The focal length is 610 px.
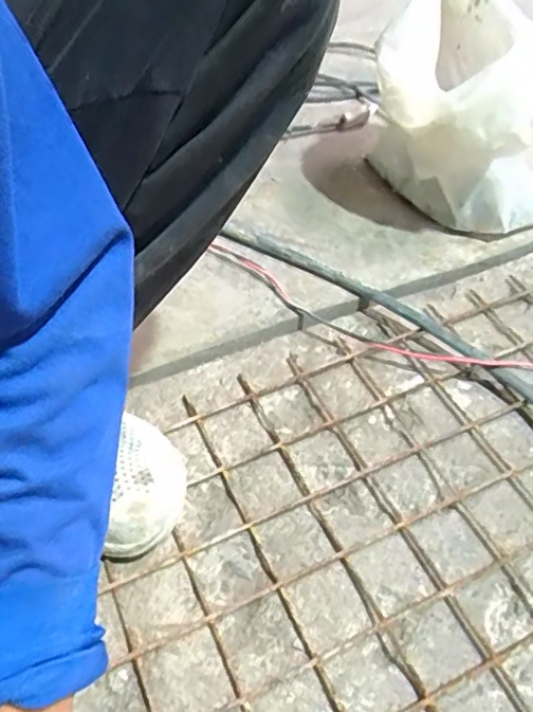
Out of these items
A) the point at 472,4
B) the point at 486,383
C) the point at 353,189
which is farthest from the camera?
the point at 353,189

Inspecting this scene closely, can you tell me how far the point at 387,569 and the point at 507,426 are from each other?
0.18m

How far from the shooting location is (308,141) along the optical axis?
0.86 metres

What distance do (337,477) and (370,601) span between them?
4.16 inches

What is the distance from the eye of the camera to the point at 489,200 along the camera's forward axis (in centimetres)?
67.7

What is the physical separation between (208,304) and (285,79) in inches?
12.85

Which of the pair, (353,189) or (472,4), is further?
(353,189)

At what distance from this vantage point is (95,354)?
26.6 centimetres

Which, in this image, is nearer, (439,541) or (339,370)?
(439,541)

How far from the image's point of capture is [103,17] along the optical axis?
264 millimetres

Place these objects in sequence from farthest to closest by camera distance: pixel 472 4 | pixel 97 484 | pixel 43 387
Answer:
pixel 472 4 → pixel 97 484 → pixel 43 387

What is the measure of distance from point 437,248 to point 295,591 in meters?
0.43

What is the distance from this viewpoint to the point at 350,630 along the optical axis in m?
0.43

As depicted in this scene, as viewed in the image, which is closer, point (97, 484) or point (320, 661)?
point (97, 484)

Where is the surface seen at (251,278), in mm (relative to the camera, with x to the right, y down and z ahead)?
(-17, -83, 653)

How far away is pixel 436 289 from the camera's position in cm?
67.7

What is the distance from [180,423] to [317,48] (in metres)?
0.34

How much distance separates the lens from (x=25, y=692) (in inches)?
9.67

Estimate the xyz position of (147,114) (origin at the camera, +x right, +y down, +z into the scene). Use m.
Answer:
(-0.055, -0.112, 0.280)

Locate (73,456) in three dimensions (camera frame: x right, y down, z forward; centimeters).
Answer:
(-8.3, 4.3, 25.9)

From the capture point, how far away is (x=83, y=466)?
0.869 ft

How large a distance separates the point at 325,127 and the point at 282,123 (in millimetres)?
568

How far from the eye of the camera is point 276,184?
76.8cm
